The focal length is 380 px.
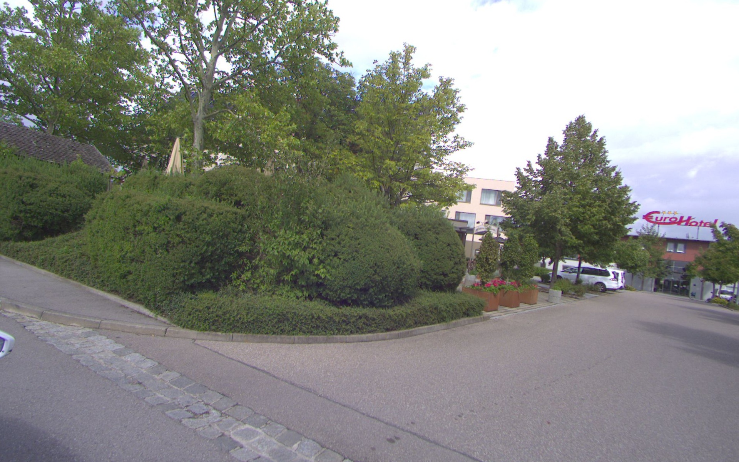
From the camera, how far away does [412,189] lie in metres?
14.2

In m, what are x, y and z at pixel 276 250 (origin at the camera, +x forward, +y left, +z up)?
(5.21, 1.30, -0.11)

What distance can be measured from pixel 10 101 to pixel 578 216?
2900 centimetres

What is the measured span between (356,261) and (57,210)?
6.68 metres

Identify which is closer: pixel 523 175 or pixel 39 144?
pixel 39 144

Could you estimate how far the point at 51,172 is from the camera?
8612mm

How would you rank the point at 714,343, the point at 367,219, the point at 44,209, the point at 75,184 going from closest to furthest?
the point at 367,219 < the point at 44,209 < the point at 75,184 < the point at 714,343

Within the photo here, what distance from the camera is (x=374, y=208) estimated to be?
6.04 metres

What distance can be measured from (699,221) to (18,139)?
77.2 m

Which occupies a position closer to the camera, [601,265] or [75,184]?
[75,184]

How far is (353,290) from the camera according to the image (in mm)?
5586

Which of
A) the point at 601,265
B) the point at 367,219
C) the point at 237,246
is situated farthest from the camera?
the point at 601,265

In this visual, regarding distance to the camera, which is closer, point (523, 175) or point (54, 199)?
point (54, 199)

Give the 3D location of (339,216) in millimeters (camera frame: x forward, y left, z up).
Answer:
(5702, 477, 357)

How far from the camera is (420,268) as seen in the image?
6.55 metres

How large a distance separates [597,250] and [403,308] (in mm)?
22282

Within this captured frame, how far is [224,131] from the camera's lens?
11991 millimetres

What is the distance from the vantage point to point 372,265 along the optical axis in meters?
5.53

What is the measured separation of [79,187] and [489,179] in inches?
1681

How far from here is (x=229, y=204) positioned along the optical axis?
20.7 ft

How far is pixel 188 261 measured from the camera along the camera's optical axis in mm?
4888

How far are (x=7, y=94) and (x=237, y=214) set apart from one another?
72.5 feet

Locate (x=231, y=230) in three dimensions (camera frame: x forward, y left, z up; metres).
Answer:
(5.39, 1.99, 0.15)
